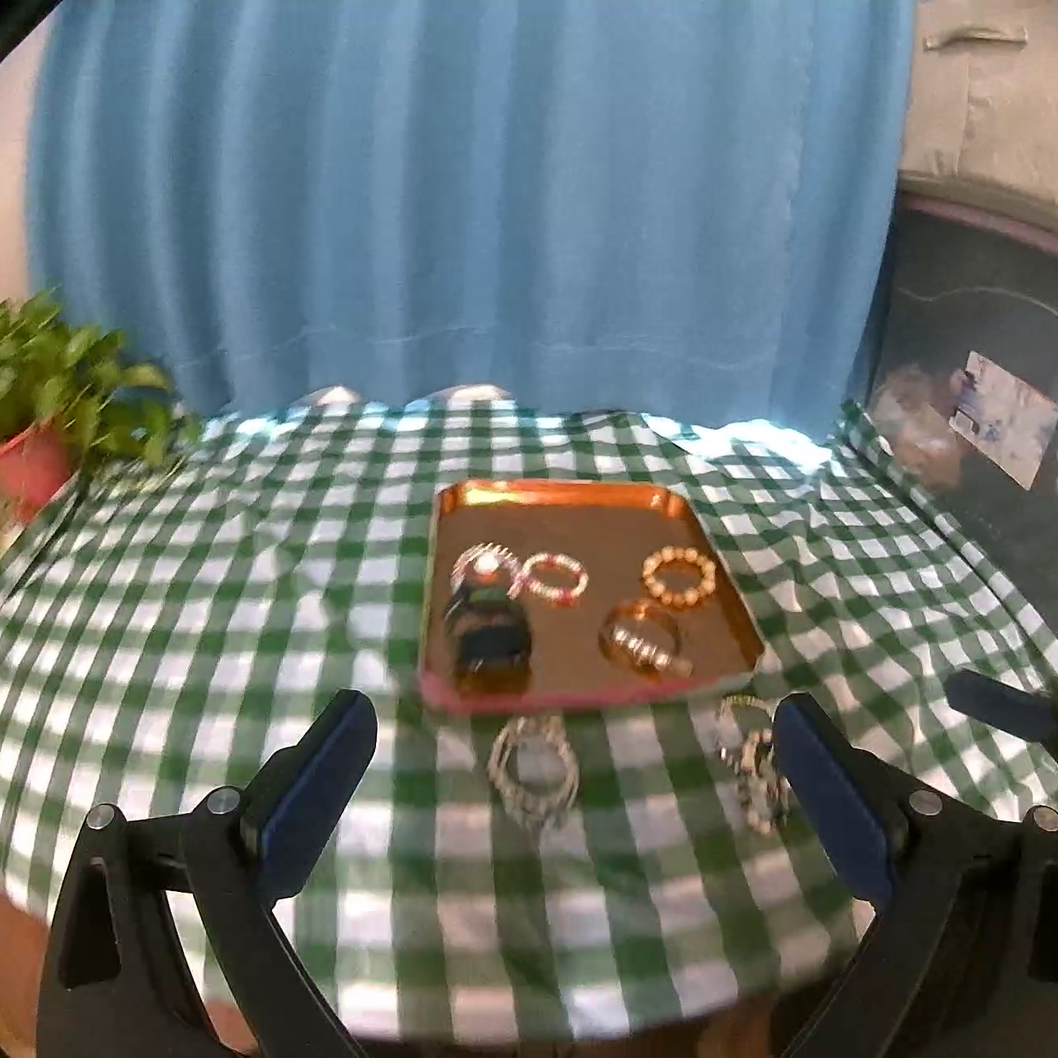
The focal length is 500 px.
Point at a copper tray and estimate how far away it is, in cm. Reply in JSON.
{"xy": [570, 497], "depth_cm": 51.6}
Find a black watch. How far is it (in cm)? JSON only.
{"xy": [490, 640], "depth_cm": 34.6}
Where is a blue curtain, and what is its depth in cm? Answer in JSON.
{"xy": [450, 202], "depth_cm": 47.9}
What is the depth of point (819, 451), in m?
0.681
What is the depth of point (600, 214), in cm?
46.9
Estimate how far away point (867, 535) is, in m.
0.530
